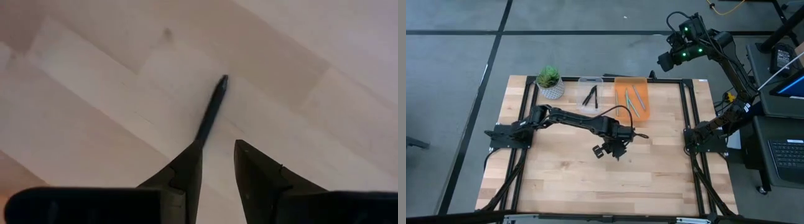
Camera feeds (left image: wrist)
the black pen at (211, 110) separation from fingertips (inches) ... 3
